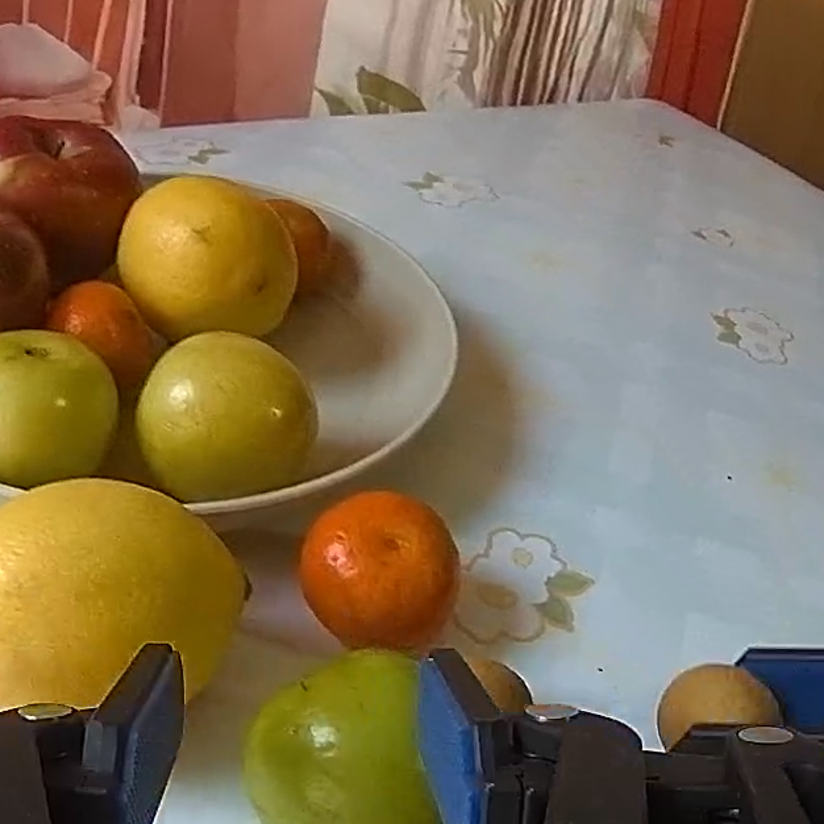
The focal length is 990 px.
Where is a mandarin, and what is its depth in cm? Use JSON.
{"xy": [381, 567], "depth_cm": 21.2}
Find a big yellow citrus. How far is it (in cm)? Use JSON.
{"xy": [91, 587], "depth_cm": 17.3}
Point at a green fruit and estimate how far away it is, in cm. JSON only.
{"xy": [341, 785], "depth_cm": 14.1}
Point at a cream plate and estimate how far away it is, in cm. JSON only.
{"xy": [394, 390], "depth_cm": 29.2}
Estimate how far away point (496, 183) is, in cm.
45.5
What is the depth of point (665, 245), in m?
0.424
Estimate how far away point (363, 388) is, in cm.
29.5
